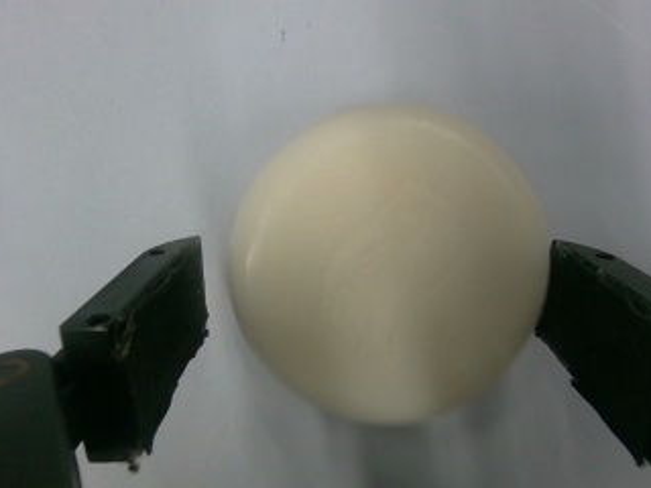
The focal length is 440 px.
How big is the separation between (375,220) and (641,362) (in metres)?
0.048

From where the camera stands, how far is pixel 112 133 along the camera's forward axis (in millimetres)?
118

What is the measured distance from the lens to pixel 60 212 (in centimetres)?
12.0

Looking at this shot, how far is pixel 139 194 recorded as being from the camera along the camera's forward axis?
0.120m

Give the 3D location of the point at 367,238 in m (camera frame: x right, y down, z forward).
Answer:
(0.008, -0.001, 0.083)

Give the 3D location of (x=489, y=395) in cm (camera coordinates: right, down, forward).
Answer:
(4.6, 4.3, 12.5)

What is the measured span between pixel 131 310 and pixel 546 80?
0.115 meters

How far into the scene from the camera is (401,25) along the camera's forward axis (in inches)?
4.55

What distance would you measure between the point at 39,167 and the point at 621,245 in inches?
6.31

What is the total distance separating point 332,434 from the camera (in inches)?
4.96

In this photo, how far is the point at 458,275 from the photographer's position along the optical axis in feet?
0.270

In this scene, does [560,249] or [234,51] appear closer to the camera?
[560,249]

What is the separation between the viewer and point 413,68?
0.383ft

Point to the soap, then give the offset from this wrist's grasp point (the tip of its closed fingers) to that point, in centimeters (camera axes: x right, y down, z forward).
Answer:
(389, 265), offset (0.3, -0.2, -3.0)

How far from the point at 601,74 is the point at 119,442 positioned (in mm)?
138

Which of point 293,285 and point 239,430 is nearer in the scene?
point 293,285

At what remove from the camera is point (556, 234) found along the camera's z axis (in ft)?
0.396
